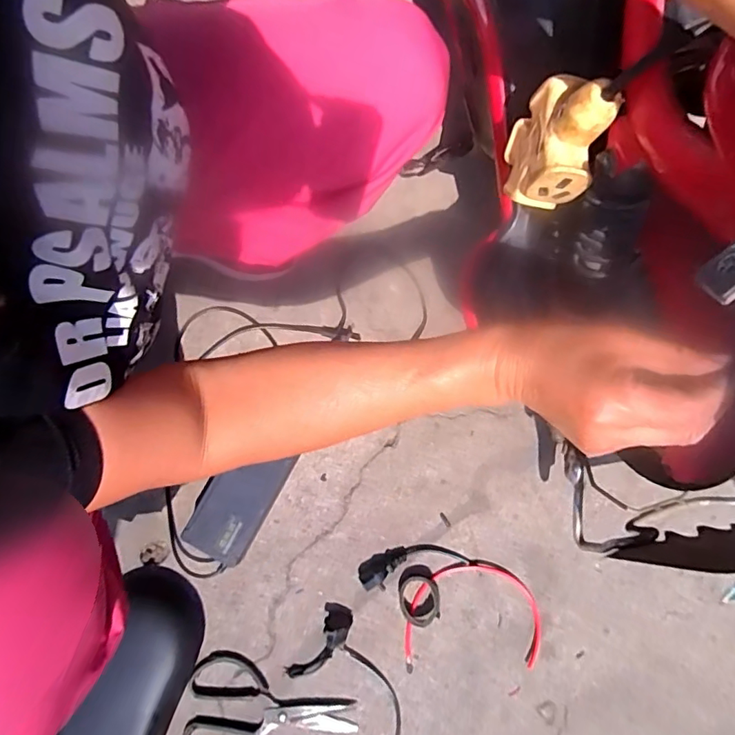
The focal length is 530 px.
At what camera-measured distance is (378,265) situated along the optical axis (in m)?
0.782

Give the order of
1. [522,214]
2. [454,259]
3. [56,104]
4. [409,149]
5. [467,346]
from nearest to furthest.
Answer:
[56,104] → [467,346] → [409,149] → [522,214] → [454,259]

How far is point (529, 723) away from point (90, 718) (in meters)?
0.549

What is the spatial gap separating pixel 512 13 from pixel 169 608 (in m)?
0.798

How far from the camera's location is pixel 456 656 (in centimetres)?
70.1

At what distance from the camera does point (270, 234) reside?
54.7 centimetres

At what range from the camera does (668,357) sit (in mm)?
293

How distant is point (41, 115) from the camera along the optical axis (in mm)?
212

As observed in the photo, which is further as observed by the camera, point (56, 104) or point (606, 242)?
point (606, 242)

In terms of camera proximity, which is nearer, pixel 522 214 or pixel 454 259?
pixel 522 214

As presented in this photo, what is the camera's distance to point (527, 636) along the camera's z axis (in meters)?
0.704

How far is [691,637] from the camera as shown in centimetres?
70.5

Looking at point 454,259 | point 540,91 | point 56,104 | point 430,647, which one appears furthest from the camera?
point 454,259

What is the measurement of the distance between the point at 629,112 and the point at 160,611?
2.453 ft

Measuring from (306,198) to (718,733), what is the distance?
83.8 cm

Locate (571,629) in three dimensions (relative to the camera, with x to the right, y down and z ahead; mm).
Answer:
(275, 353, 708)

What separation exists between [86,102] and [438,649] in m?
0.716

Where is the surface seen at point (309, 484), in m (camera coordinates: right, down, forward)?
(-0.081, 0.162, 0.731)

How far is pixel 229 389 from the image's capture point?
1.186ft

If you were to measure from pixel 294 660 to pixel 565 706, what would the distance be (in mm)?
360

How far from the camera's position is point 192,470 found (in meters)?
0.355

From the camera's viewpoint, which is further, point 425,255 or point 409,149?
point 425,255

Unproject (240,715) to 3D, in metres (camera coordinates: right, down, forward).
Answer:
(-0.163, 0.445, 0.673)
